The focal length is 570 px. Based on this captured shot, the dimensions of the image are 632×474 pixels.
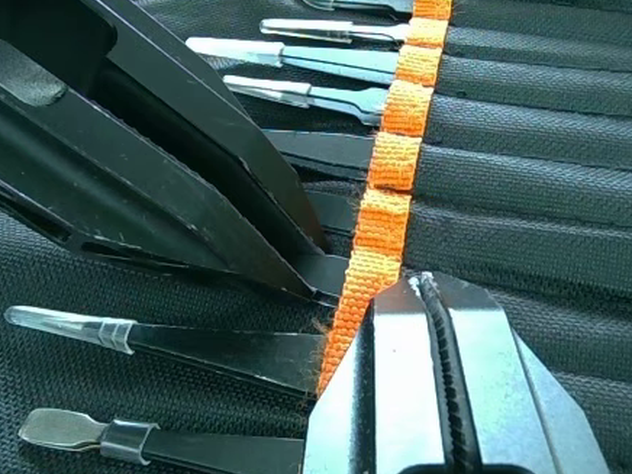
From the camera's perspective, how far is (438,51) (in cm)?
13.5

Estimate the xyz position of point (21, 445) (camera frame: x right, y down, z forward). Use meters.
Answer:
(-0.051, 0.036, 0.102)

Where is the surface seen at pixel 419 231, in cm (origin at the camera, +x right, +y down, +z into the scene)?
(2.1, -0.1, 11.7)

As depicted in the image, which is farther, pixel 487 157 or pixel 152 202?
pixel 487 157

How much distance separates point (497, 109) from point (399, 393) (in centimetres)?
8.6

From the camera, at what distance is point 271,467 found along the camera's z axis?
0.296ft

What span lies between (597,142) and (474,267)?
0.039 m

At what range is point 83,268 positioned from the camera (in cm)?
11.7

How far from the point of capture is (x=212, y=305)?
0.363 ft

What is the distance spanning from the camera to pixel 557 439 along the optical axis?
59 mm

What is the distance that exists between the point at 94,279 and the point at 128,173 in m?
0.042

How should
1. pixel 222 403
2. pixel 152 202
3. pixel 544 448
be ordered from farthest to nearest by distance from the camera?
pixel 222 403
pixel 152 202
pixel 544 448

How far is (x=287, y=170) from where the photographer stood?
10.4 centimetres

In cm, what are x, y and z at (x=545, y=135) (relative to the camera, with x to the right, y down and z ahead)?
(5.0, -2.2, 12.2)

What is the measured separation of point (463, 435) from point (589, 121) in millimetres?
88

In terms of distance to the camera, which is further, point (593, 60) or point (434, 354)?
point (593, 60)

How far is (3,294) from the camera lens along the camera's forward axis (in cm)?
12.0

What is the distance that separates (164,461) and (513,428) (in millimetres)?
59

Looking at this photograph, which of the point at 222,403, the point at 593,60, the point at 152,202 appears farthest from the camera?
the point at 593,60

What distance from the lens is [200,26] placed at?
155 mm

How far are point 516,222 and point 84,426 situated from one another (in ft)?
0.294

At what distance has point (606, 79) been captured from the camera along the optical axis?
127 mm
